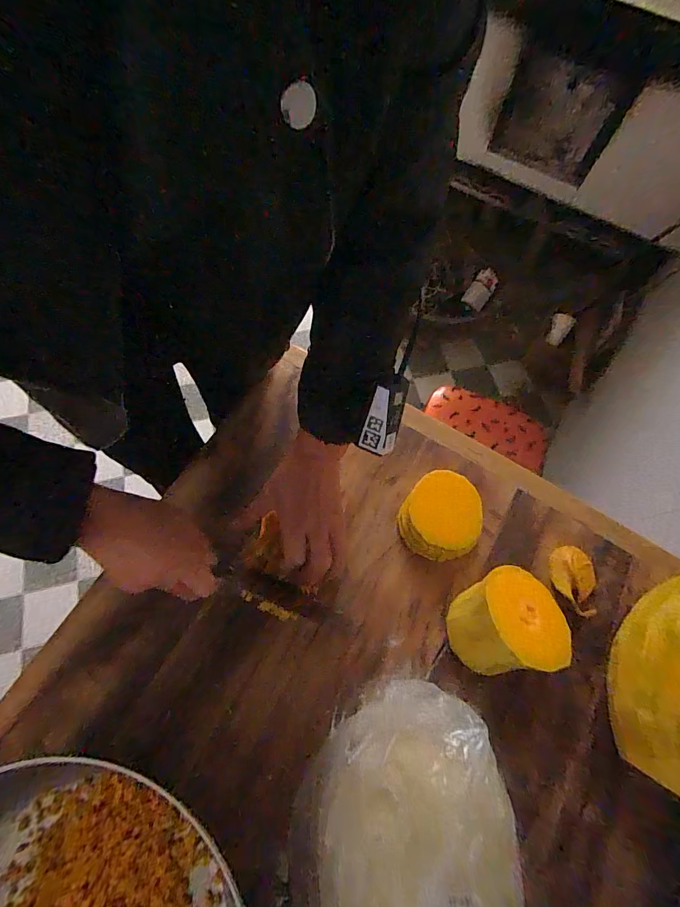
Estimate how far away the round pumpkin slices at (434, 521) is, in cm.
43.4
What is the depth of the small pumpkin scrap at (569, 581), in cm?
42.9
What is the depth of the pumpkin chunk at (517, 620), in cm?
37.9
